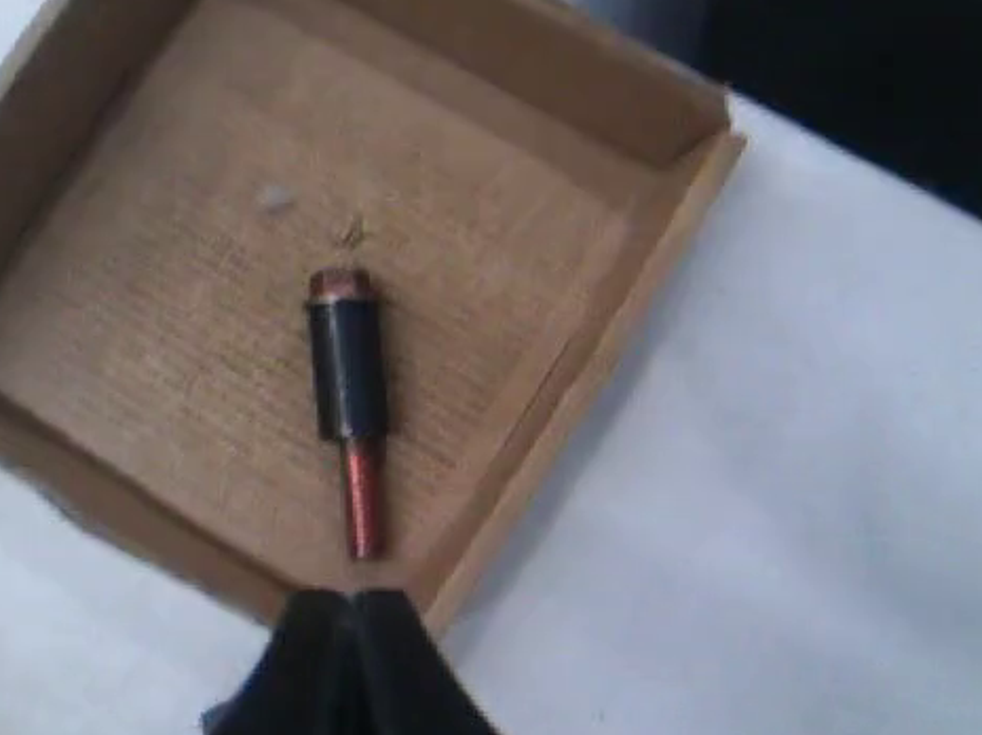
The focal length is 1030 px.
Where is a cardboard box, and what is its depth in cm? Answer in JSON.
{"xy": [83, 294], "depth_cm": 28.0}
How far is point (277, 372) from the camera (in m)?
0.273
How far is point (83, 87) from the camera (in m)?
0.273
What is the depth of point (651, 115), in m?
0.246
